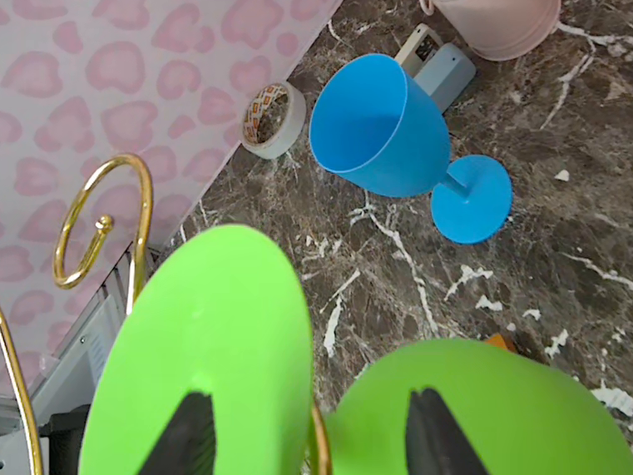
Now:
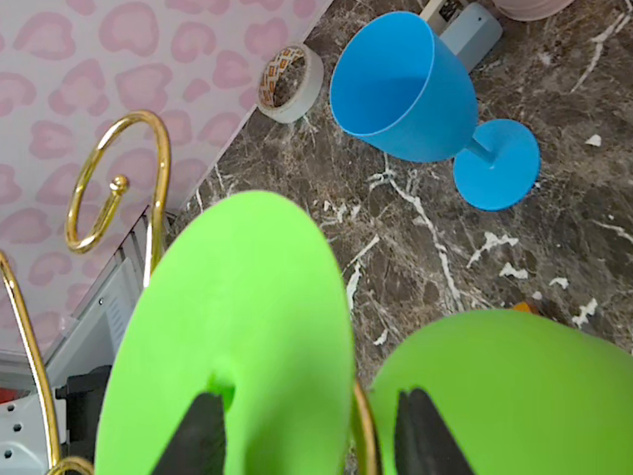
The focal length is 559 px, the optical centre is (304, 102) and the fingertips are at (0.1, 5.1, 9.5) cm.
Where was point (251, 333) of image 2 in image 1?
[227, 358]
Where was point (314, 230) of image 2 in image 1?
[287, 265]
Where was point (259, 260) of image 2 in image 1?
[235, 293]
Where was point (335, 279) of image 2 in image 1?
[299, 306]
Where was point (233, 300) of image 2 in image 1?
[209, 327]
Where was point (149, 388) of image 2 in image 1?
[130, 410]
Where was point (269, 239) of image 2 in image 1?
[245, 273]
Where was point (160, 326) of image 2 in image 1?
[141, 351]
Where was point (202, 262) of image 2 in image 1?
[182, 295]
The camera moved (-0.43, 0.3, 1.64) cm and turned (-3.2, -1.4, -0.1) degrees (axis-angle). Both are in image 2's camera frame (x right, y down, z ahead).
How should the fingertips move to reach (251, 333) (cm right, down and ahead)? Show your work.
In image 1: (227, 358)
Lens distortion: small, but non-square pixels can throw off triangulation
Depth by eye ≈ 10.7 cm
Right of the camera ≈ -1.0 cm
Down from the camera ≈ 4.1 cm
Offset = (right, down, depth) - fingertips = (-1.0, 4.1, 10.7) - (0.1, 5.1, 9.5) = (-1.1, -1.0, 1.2) cm
Between the fingers? maybe
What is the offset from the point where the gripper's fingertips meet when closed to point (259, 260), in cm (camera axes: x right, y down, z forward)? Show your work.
In image 1: (235, 293)
Lens distortion: small
With the camera's turn undone = (235, 293) rotated by (3.2, 1.4, 0.1) degrees = (250, 258)
Disparity in x = 250 - 259 = -9 px, too small to triangulate
Depth by eye ≈ 11.3 cm
Right of the camera ≈ -0.9 cm
Down from the camera ≈ 3.0 cm
Offset = (right, down, depth) - fingertips = (-0.9, 3.0, 11.3) - (0.1, 5.1, 9.5) = (-1.0, -2.1, 1.8) cm
Between the fingers? no
